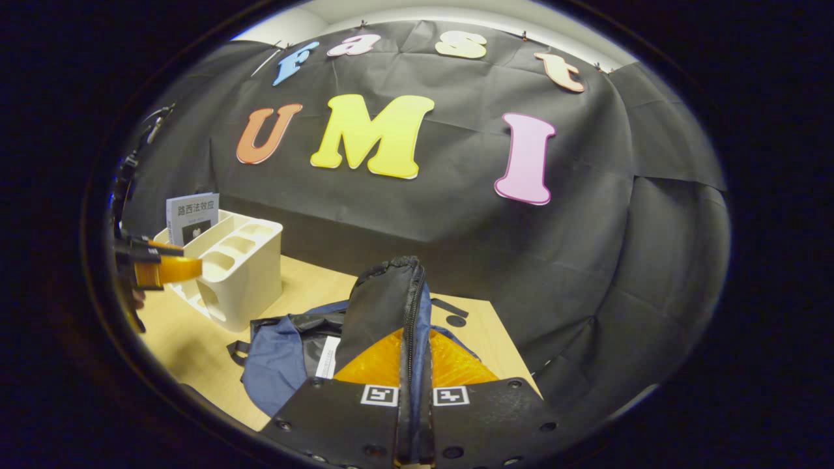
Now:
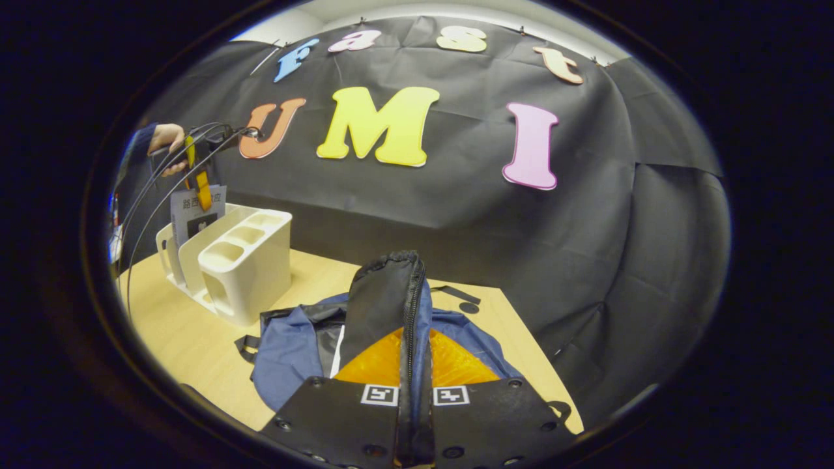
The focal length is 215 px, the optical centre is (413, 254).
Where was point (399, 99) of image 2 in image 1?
[394, 108]
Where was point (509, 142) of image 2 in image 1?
[503, 154]
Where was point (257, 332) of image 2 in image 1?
[247, 338]
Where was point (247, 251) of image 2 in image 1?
[239, 262]
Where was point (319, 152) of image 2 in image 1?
[313, 161]
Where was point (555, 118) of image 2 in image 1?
[552, 130]
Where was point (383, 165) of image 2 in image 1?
[375, 176]
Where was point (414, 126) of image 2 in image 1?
[407, 136]
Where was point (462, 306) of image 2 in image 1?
[449, 319]
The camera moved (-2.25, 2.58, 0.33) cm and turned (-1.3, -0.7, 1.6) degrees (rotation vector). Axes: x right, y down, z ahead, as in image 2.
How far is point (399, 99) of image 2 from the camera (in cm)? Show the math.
Match in image 1: (394, 108)
Lens distortion: too large to triangulate
Depth by eye ≈ 47.3 cm
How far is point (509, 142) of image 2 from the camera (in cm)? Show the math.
Match in image 1: (503, 154)
Lens distortion: too large to triangulate
Depth by eye ≈ 46.7 cm
